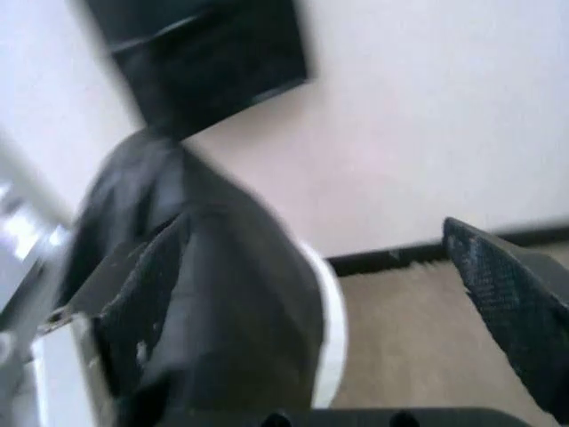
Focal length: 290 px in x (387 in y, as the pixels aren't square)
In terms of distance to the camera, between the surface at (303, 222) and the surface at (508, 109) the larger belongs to the surface at (303, 222).
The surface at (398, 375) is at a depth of 55.8 centimeters.
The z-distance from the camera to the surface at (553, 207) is 54.5 centimeters.
